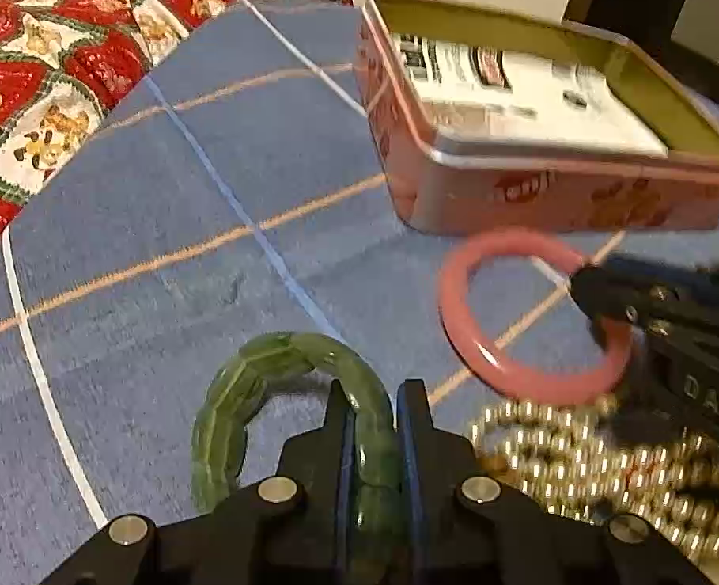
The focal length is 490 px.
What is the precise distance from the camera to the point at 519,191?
176 millimetres

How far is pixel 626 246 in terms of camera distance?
0.206m

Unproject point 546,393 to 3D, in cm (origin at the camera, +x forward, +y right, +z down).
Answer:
(14.8, 6.1, 3.3)

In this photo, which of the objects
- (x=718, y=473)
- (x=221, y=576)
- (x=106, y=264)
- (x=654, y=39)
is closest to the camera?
(x=221, y=576)

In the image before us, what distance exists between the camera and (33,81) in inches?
8.94

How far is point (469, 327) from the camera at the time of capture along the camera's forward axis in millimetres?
162

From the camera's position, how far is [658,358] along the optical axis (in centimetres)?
10.4

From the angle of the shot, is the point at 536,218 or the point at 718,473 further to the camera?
the point at 536,218

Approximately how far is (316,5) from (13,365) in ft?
1.044

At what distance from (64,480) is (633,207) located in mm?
241

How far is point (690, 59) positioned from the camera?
2.365 m

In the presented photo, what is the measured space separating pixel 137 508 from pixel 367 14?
0.811ft

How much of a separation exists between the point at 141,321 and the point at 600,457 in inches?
5.65

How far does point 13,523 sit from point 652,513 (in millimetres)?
172

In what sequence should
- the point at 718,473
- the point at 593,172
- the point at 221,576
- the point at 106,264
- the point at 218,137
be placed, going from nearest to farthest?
the point at 221,576 → the point at 718,473 → the point at 106,264 → the point at 593,172 → the point at 218,137

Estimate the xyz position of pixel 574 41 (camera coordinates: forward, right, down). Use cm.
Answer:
(28.0, 14.8, -17.2)

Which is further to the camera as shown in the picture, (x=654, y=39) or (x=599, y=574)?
(x=654, y=39)

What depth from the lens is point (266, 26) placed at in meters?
0.275

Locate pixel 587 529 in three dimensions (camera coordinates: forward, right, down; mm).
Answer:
(69, 38, 40)

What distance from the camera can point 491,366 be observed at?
6.12 inches

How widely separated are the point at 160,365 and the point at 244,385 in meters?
0.031

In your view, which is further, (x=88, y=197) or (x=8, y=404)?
(x=88, y=197)

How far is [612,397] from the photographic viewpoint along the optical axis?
0.138 metres
